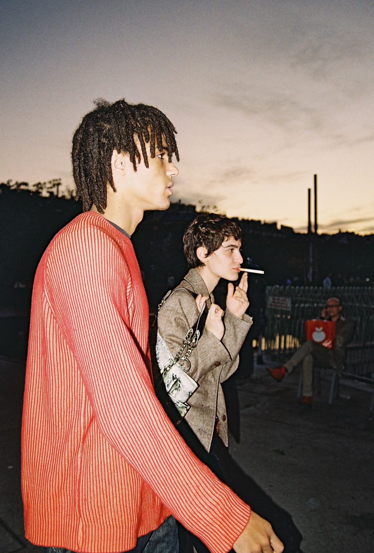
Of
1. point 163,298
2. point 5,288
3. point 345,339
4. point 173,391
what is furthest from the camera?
point 5,288

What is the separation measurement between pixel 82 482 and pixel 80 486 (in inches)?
0.5

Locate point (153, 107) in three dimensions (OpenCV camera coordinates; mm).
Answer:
(-113, -570, 1463)

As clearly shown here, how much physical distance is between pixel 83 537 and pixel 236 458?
3.84 m

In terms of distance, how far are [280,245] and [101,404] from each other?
46.0 metres

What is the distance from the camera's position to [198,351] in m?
2.18

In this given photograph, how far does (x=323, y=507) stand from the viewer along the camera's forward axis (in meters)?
3.76

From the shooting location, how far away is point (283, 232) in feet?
151

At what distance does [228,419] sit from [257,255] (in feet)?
115

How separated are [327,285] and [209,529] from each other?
22.8 meters

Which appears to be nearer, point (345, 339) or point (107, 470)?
point (107, 470)

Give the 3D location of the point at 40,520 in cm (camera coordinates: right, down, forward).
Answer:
(-39, 65, 114)

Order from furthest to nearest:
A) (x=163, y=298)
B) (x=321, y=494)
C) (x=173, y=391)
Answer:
(x=321, y=494) > (x=163, y=298) > (x=173, y=391)

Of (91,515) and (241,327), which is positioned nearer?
(91,515)

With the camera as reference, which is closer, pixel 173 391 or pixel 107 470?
pixel 107 470

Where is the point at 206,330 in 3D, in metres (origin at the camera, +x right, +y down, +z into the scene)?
(0.10, 0.28, 2.23)

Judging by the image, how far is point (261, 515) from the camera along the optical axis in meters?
3.68

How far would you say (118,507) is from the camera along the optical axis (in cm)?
109

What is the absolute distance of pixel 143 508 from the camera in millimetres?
1208

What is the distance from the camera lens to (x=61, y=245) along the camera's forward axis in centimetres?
103

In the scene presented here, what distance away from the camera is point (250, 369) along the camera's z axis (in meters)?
7.97

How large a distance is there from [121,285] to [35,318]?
299mm

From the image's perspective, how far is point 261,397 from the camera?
6.75 m
